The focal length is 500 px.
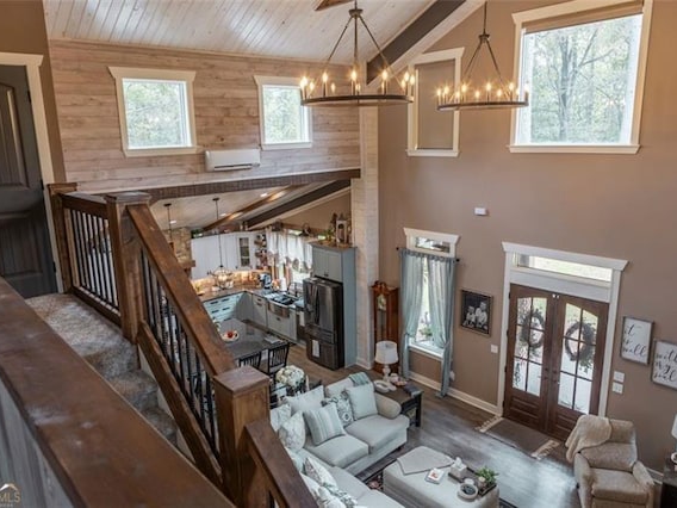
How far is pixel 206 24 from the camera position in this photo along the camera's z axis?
19.7ft

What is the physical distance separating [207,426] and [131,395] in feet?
1.69

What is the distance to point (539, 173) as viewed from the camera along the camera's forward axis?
685 cm

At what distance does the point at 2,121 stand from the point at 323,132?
15.2ft

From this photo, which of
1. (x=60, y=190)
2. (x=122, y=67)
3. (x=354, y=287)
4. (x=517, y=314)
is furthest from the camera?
(x=354, y=287)

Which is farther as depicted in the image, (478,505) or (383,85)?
(478,505)

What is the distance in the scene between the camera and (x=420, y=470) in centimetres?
596

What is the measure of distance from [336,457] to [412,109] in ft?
17.4

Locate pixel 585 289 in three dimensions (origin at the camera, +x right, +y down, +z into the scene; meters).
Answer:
(3.26, 0.46, 6.70)

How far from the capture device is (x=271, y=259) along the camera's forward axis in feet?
41.6

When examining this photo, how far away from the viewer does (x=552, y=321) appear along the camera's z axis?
7102 millimetres

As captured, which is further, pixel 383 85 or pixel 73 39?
pixel 73 39

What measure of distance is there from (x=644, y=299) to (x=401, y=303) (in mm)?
3804

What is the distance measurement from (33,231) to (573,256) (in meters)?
6.29

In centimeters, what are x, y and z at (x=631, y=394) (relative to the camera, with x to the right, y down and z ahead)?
(373, 179, 649)

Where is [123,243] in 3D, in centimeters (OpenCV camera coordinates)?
(-132, -6, 306)

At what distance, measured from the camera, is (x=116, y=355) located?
3.15 meters

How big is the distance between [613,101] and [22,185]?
655cm

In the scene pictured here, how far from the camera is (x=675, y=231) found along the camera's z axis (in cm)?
583

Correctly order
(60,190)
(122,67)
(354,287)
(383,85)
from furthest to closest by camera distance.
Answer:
(354,287)
(122,67)
(60,190)
(383,85)

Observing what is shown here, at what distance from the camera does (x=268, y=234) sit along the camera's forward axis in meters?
12.5

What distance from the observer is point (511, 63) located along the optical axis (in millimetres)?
6773
